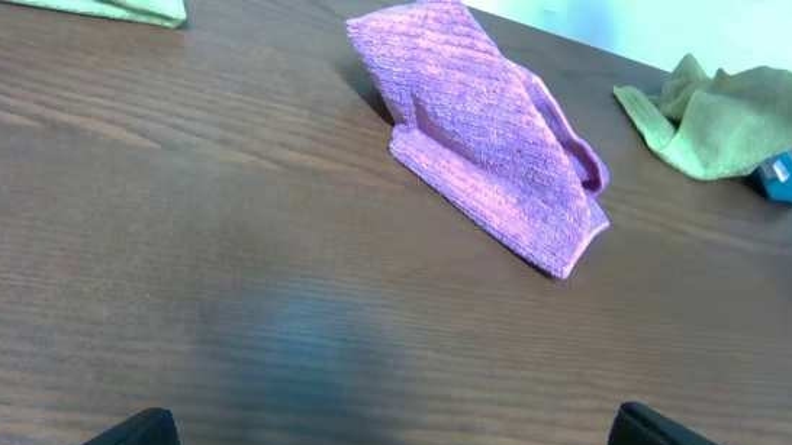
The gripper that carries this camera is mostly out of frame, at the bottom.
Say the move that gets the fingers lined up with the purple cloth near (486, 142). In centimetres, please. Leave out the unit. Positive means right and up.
+6.8, +0.5
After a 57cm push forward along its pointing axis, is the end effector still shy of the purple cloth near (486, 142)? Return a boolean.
false
